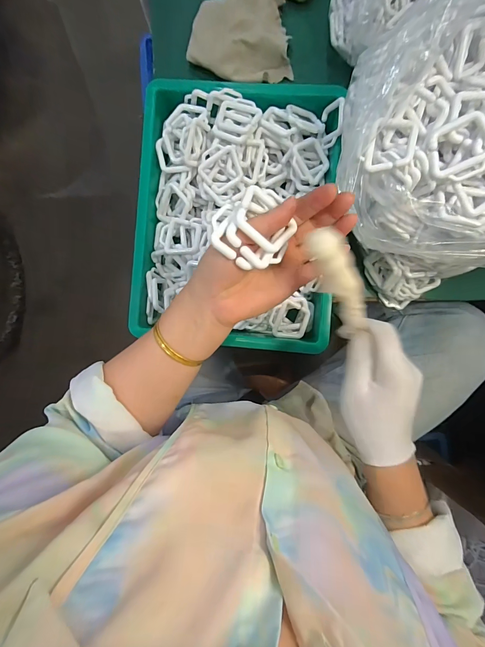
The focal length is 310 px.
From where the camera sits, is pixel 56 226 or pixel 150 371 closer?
pixel 150 371

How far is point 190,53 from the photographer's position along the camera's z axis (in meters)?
0.467

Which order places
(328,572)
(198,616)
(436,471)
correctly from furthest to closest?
(436,471), (328,572), (198,616)

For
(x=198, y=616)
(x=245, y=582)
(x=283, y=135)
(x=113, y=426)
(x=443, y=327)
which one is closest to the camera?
(x=198, y=616)

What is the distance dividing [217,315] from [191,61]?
44.7 cm

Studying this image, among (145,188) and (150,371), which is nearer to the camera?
(150,371)

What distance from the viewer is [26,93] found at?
1.367 metres

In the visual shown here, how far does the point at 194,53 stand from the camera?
0.466m

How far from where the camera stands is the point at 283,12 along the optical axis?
46.8cm

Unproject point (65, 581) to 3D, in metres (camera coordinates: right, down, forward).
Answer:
(-0.085, 0.124, 0.147)

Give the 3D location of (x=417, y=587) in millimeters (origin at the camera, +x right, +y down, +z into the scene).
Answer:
(122, 183, 212)

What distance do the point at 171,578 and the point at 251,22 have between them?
2.107 ft

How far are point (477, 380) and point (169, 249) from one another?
0.493 meters

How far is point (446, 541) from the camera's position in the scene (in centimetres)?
28.3

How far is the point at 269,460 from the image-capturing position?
0.250 meters

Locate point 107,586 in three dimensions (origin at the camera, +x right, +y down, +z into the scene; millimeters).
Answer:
(-67, 131, 152)

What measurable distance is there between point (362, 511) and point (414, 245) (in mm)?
296

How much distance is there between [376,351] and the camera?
27.1 cm

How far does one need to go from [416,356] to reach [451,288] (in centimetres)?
11.4

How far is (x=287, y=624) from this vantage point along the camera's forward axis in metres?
0.171

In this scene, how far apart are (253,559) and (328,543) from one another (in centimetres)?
5.9

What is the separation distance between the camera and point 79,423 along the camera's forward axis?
11.10 inches

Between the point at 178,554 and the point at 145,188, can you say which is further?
the point at 145,188
